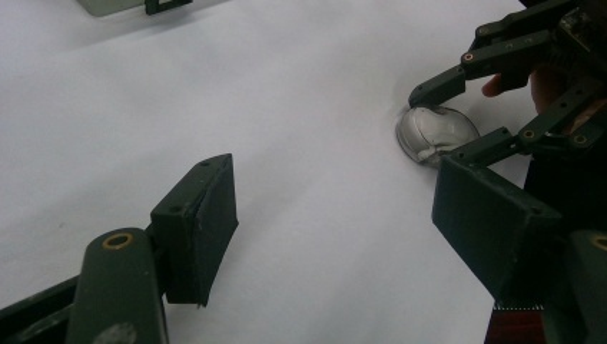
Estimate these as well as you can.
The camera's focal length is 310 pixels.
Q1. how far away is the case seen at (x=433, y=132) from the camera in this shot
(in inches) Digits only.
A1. 8

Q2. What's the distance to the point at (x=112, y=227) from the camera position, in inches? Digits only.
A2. 5

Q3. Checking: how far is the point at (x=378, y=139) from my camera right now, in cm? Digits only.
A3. 20

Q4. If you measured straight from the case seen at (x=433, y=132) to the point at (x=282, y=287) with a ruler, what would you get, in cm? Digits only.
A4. 14

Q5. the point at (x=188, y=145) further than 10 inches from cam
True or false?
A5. false

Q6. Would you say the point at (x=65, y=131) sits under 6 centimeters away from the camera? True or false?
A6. false

